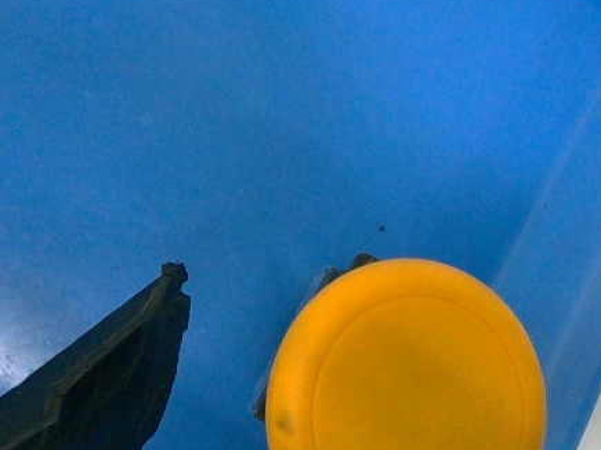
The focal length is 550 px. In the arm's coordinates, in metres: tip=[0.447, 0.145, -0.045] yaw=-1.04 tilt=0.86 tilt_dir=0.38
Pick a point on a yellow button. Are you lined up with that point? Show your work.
Yellow button: at (406, 376)
Going straight down, the gripper lands at: (411, 295)
Error right in the image ≈ -0.008 m
Error up in the image ≈ -0.013 m
Image right, in the arm's axes = (cos(yaw), sin(yaw)) = (cos(-1.04), sin(-1.04)) = (0.506, -0.862)
Image up, in the arm's axes = (-sin(yaw), cos(yaw)) = (0.862, 0.506)
Move = error right * image right + error up * image up = -0.008 * (0.506, -0.862) + (-0.013) * (0.862, 0.506) = (-0.015, 0.000) m
New position = tip + move = (0.447, 0.145) + (-0.015, 0.000) = (0.432, 0.145) m
Length of the move = sqrt((-0.015)^2 + 0.000^2) = 0.015 m
Lined up (within 0.02 m)? 0.015 < 0.02, so yes
